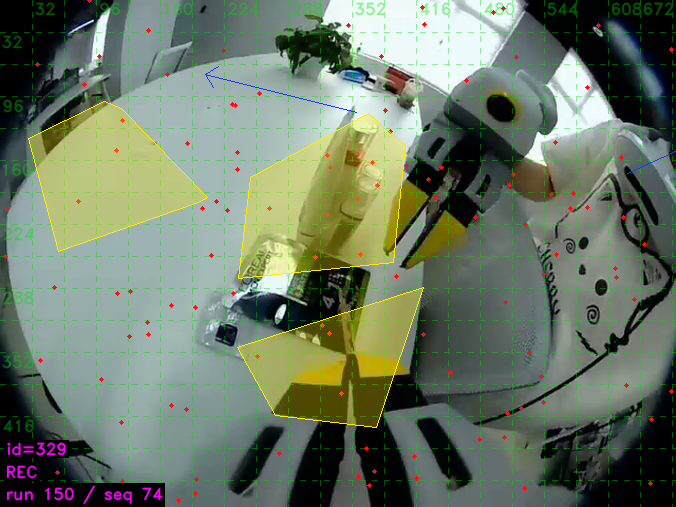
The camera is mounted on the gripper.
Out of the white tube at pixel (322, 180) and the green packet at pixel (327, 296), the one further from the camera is the green packet.
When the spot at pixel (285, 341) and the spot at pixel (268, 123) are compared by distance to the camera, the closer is the spot at pixel (285, 341).
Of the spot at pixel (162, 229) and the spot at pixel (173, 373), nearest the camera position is the spot at pixel (173, 373).
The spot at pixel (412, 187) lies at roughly 0.139 meters from the camera.
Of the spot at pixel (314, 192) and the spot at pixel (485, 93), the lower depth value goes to the spot at pixel (485, 93).
